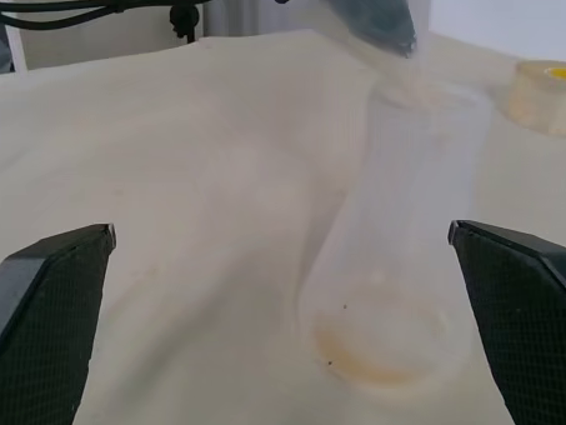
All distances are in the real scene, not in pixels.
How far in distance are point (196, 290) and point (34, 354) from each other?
222mm

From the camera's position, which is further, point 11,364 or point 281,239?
point 281,239

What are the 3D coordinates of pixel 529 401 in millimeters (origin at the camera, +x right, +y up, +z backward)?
(38, -29, -77)

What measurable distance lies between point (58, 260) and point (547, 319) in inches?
2.88

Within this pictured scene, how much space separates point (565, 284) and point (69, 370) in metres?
0.074

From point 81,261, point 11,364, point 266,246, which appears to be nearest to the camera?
point 11,364

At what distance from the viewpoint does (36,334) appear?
65mm

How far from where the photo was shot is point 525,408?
0.077m

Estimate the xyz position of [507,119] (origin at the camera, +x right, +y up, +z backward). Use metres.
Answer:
(0.234, 0.097, -0.520)

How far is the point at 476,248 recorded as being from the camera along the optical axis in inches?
3.78

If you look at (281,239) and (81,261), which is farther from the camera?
(281,239)

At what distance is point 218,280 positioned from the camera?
0.291 m

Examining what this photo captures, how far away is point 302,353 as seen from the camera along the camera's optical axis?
0.246 metres

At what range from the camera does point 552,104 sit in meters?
0.507

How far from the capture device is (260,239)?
328 millimetres

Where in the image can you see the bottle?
(399, 246)

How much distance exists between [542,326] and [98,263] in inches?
2.97

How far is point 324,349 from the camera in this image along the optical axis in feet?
0.813
